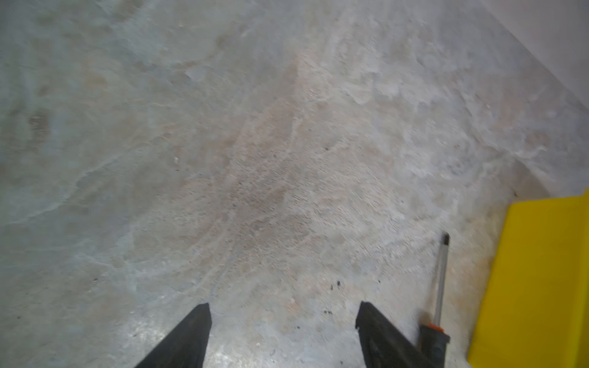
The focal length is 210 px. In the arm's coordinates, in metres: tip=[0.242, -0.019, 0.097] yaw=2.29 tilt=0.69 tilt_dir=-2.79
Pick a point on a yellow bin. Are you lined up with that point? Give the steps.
Yellow bin: pixel (532, 323)
Where the gripper would land, going straight down: (256, 269)
Gap right in the picture ≈ 0.272 m
Gap up in the picture ≈ -0.055 m
Picture right, in the arm's axes = (cos(yaw), sin(yaw)) = (cos(2.29), sin(2.29)) = (-0.659, 0.752)
Picture up, in the arm's axes = (-sin(yaw), cos(yaw)) = (-0.752, -0.659)
Move = gap right × picture right + gap up × picture up = 0.272 × (-0.659, 0.752) + (-0.055) × (-0.752, -0.659) = (-0.138, 0.241) m
New position = tip + move = (0.242, -0.019) + (-0.138, 0.241) = (0.104, 0.222) m
Length of the move = √((-0.138)² + 0.241²) = 0.278 m
Lined up (within 0.02 m)? 0.278 ≥ 0.02, so no
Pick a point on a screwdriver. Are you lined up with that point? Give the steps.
Screwdriver: pixel (434, 340)
Where the gripper would land, going straight down: (256, 269)
Gap right in the picture ≈ 0.180 m
Gap up in the picture ≈ -0.071 m
Picture right, in the arm's axes = (cos(yaw), sin(yaw)) = (cos(2.29), sin(2.29)) = (-0.659, 0.752)
Picture up, in the arm's axes = (-sin(yaw), cos(yaw)) = (-0.752, -0.659)
Move = gap right × picture right + gap up × picture up = 0.180 × (-0.659, 0.752) + (-0.071) × (-0.752, -0.659) = (-0.065, 0.182) m
New position = tip + move = (0.242, -0.019) + (-0.065, 0.182) = (0.177, 0.163) m
Length of the move = √((-0.065)² + 0.182²) = 0.193 m
Lined up (within 0.02 m)? 0.193 ≥ 0.02, so no
